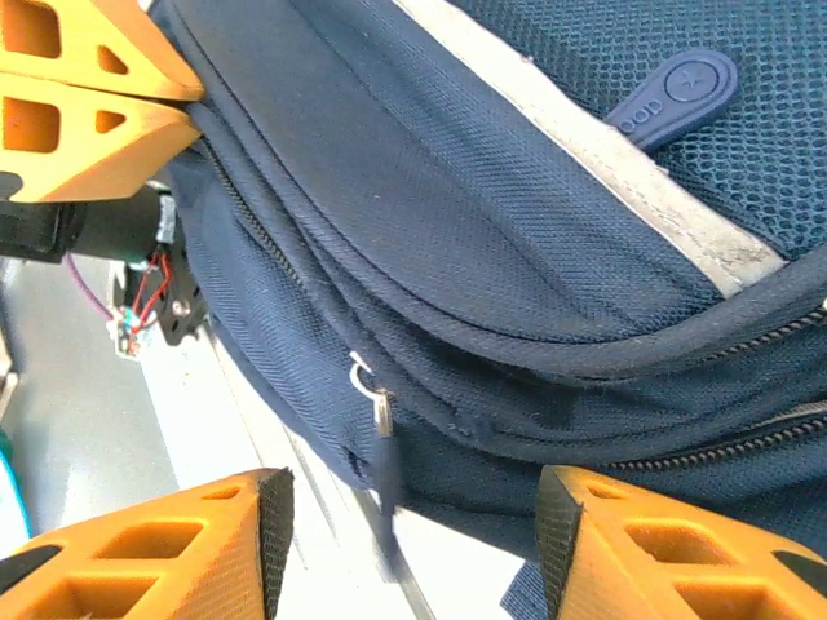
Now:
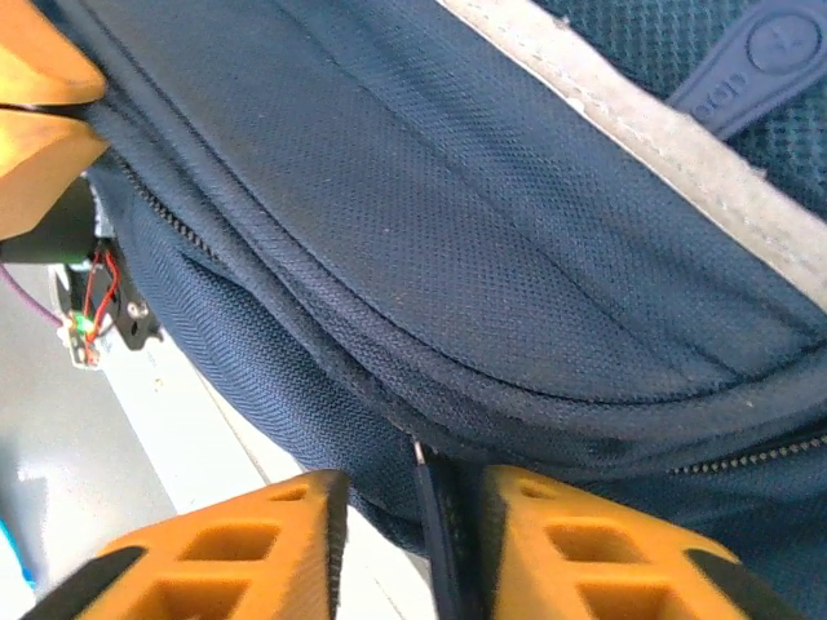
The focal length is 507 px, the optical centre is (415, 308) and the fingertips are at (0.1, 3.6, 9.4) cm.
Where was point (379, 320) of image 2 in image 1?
[357, 257]
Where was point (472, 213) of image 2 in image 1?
[448, 197]
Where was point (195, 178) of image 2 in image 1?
[249, 152]
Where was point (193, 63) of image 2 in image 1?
[260, 78]
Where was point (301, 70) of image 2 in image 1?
[340, 93]
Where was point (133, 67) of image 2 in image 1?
[220, 81]
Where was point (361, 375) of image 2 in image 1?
[342, 309]
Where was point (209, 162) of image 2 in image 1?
[258, 140]
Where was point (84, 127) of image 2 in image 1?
[186, 118]
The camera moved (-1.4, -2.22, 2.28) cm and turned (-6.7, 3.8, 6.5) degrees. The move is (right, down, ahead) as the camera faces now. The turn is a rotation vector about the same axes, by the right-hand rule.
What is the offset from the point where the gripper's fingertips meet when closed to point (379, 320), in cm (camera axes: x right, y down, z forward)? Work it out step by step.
Same point in image 1: (357, 257)
Lens distortion: small
Without the rotation = (357, 257) rotated by (6.7, -3.8, -6.5) degrees = (312, 204)
Shift in y = 204 - 320 = -116 px
Pixels from centre = 204 - 308 = -104 px
Depth = (focal length × move down - pixels from centre × move ahead) / shift = (507 × (-2.22) - (-104) × 2.28) / (-116) = (-1125.54 - (-237.12)) / (-116) = -888.42 / (-116) = 7.7 cm
Right of the camera = (x - centre x) × depth / focal length = (379 - 415) × 7.7 / 507 = -0.5 cm
Down from the camera = (y - centre y) × depth / focal length = (320 - 308) × 7.7 / 507 = 0.2 cm
From the fingertips = (right, down, depth) - fingertips = (-0.5, 0.2, 7.7) - (0.1, 3.6, 9.4) = (-0.6, -3.4, -1.7) cm
If I closed now, would that point be between the fingertips? no
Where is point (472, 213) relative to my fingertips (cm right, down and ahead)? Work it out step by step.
Same point in image 1: (448, 197)
Lens distortion: small
Without the rotation = (448, 197) rotated by (6.7, -3.8, -6.5) degrees = (398, 132)
Shift in y = 132 - 213 = -81 px
Pixels from centre = 132 - 308 = -176 px
Depth = (focal length × move down - pixels from centre × move ahead) / shift = (507 × (-2.22) - (-176) × 2.28) / (-81) = (-1125.54 - (-401.28)) / (-81) = -724.26 / (-81) = 8.9 cm
Right of the camera = (x - centre x) × depth / focal length = (472 - 415) × 8.9 / 507 = 1.0 cm
Down from the camera = (y - centre y) × depth / focal length = (213 - 308) × 8.9 / 507 = -1.7 cm
From the fingertips = (right, down, depth) - fingertips = (1.0, -1.7, 8.9) - (0.1, 3.6, 9.4) = (0.9, -5.3, -0.5) cm
If I closed now, would that point be between the fingertips? no
